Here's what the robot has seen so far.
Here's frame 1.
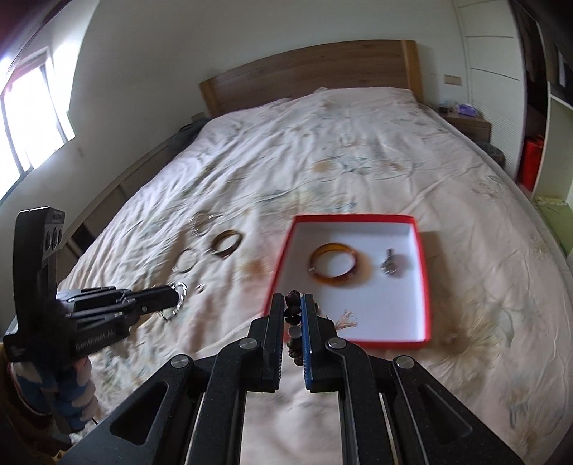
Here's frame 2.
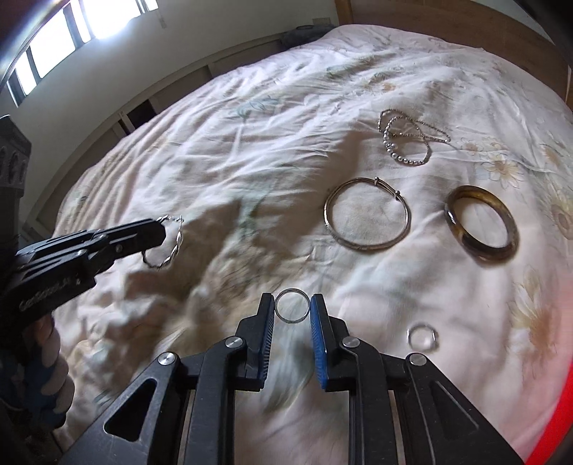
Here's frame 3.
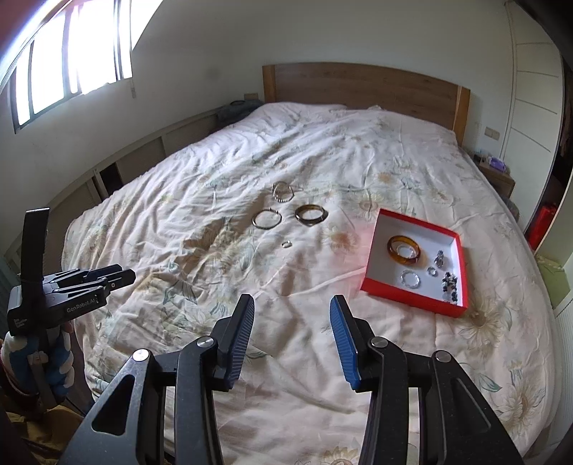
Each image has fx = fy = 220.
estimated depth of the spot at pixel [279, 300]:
35.9 centimetres
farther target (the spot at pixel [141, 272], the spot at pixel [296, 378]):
The spot at pixel [141, 272]
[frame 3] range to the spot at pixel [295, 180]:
63.8 centimetres
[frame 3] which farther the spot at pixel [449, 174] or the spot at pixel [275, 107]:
The spot at pixel [275, 107]
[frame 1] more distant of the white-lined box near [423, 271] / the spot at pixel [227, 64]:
The spot at pixel [227, 64]
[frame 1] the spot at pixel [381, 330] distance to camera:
25.1 centimetres
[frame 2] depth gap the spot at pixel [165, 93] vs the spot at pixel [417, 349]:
82.6 centimetres
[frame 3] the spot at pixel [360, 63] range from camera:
131.1 centimetres
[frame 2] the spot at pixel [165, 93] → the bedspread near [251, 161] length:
131.0 centimetres
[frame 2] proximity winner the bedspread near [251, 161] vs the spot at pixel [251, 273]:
The spot at pixel [251, 273]
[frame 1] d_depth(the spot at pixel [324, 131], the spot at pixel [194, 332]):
50.6 centimetres
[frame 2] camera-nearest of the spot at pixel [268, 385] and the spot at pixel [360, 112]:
The spot at pixel [268, 385]
